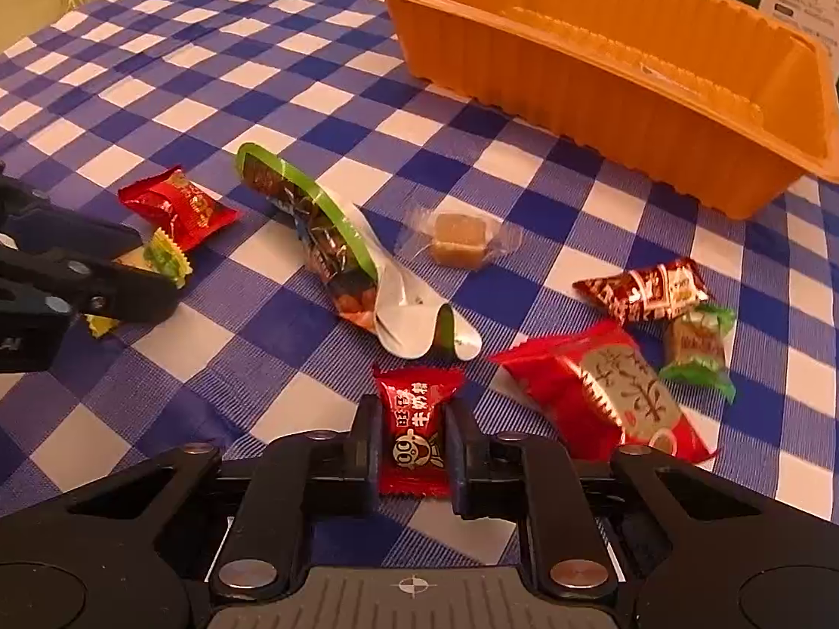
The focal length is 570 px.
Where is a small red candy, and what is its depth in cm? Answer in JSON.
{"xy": [414, 428], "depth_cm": 13.3}
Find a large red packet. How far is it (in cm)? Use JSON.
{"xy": [611, 390], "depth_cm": 15.5}
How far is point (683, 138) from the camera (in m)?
0.243
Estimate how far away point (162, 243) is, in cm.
19.8
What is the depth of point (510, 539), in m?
0.150
